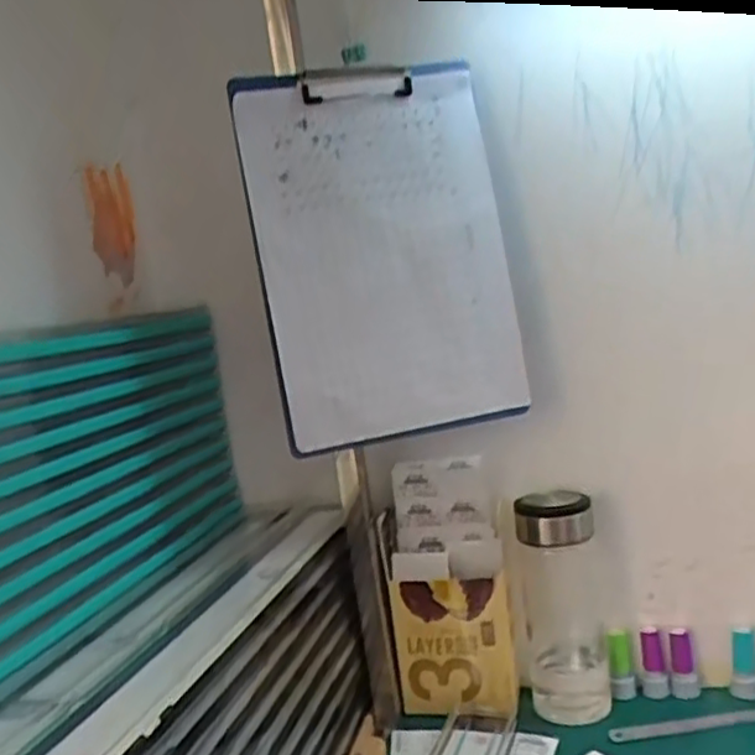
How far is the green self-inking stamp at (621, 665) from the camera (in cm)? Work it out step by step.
Endpoints: (618, 629), (626, 701)
Actual size: about 6.7 cm
Apparent size = sqrt((626 - 618)^2 + (701 - 629)^2) = 72 px
Focal length: about 780 px
Depth = focal length * actual size / apparent size = 780 * 6.7 / 72 = 72.6 cm
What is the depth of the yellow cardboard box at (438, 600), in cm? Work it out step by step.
Endpoints: (428, 459), (464, 706)
Actual size: about 23.3 cm
Apparent size = sqrt((464 - 428)^2 + (706 - 459)^2) = 250 px
Depth = focal length * actual size / apparent size = 780 * 23.3 / 250 = 72.7 cm
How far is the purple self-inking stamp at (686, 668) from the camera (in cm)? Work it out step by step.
Endpoints: (679, 628), (686, 700)
Actual size: about 6.6 cm
Apparent size = sqrt((686 - 679)^2 + (700 - 628)^2) = 72 px
Depth = focal length * actual size / apparent size = 780 * 6.6 / 72 = 71.5 cm
